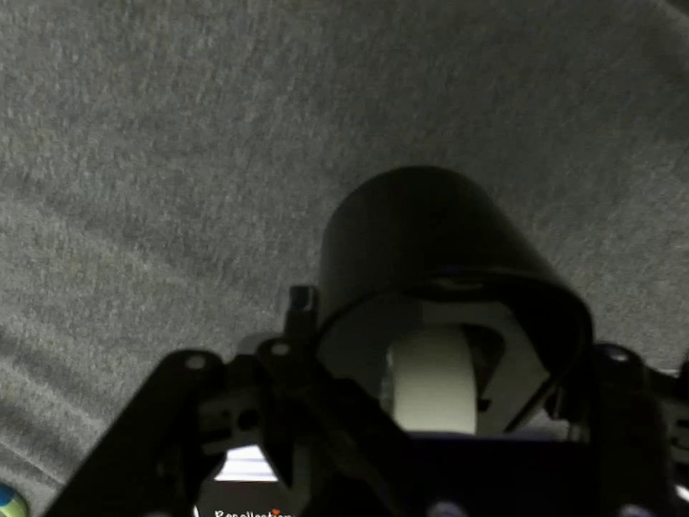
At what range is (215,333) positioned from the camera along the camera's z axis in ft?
0.854

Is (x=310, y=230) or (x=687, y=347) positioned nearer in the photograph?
(x=310, y=230)

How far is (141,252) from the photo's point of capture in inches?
9.50

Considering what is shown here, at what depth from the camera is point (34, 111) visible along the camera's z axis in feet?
0.698

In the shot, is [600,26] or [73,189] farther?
[73,189]

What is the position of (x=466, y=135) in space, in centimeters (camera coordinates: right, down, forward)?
(5.0, -5.0, 21.7)

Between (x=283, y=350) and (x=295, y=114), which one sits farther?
(x=295, y=114)

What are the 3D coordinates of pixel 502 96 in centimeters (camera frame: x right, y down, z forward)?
(6.2, -6.4, 21.0)

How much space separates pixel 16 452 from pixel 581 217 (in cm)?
33.0

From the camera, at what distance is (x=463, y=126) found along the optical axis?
0.215 metres

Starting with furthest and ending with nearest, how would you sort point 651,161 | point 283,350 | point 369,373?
point 651,161, point 369,373, point 283,350

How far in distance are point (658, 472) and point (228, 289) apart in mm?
198

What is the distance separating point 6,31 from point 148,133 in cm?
6.4

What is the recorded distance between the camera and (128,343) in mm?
265

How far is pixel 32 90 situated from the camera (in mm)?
209

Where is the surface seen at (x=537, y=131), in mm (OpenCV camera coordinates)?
(77, -51, 215)

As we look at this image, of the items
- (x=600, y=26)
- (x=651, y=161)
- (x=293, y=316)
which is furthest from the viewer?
(x=651, y=161)

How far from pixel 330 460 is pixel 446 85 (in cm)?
16.4

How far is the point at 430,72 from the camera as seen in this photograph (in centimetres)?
20.7

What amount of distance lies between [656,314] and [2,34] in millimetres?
302

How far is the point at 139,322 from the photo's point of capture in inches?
10.18

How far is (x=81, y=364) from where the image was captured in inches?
10.72

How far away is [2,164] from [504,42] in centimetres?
21.4
